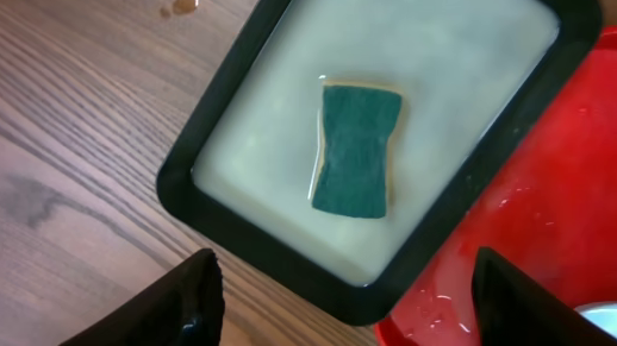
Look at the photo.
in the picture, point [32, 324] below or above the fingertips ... Below.
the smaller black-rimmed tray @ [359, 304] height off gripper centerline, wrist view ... 7 in down.
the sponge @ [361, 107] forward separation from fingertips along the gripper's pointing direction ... 6 in.
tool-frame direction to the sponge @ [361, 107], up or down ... Down.
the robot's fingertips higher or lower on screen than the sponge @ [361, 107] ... Lower.
